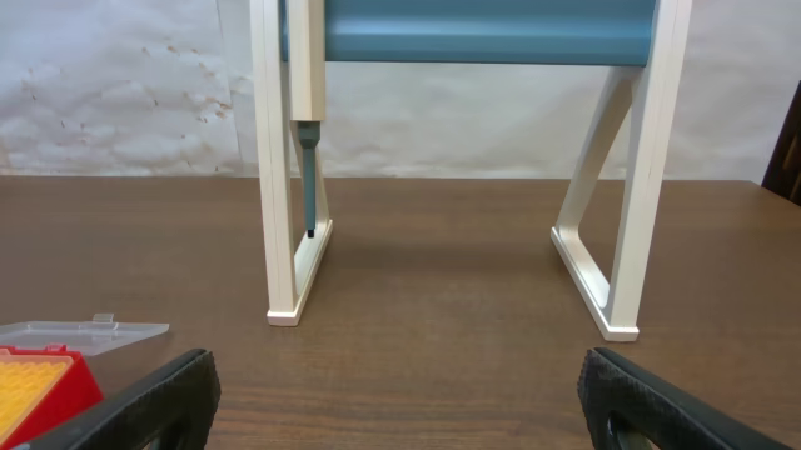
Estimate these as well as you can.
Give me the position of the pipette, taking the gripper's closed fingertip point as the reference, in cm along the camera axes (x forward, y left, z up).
[21.0, 6.9, 7.9]
